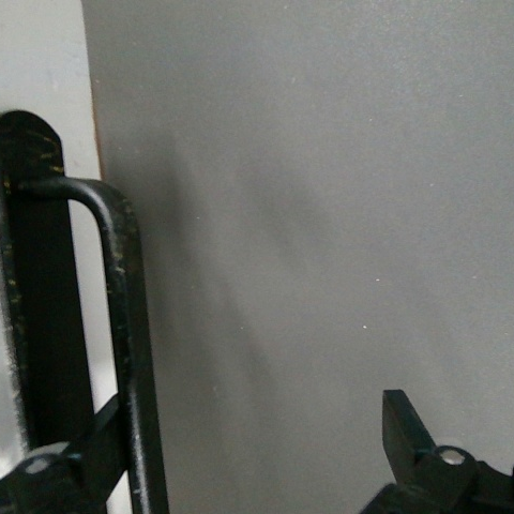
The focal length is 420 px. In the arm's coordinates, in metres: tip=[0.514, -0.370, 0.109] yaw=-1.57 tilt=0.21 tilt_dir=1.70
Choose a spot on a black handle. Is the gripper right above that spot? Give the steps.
Black handle: at (129, 321)
Spot straight below the gripper: (310, 333)
Error right in the image ≈ -0.033 m
Error up in the image ≈ 0.047 m
Image right, in the arm's axes = (cos(yaw), sin(yaw)) = (cos(-1.57), sin(-1.57)) = (0.001, -1.000)
Image up, in the arm's axes = (-sin(yaw), cos(yaw)) = (1.000, 0.001)
Move = error right * image right + error up * image up = -0.033 * (0.001, -1.000) + 0.047 * (1.000, 0.001) = (0.047, 0.033) m
Target = tip + move = (0.514, -0.370) + (0.047, 0.033) = (0.561, -0.337) m
Length of the move = sqrt(0.047^2 + 0.033^2) = 0.057 m
Lined up (within 0.02 m)? 0.057 >= 0.02, so no
